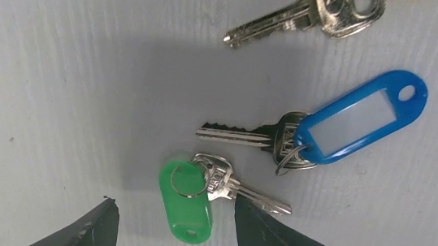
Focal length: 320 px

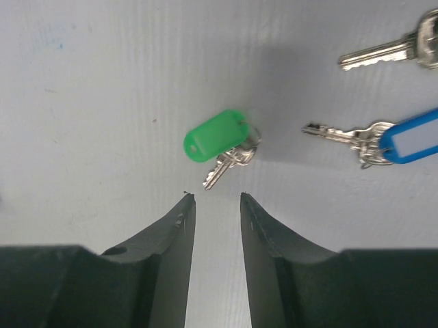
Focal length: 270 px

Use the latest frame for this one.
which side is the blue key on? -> right
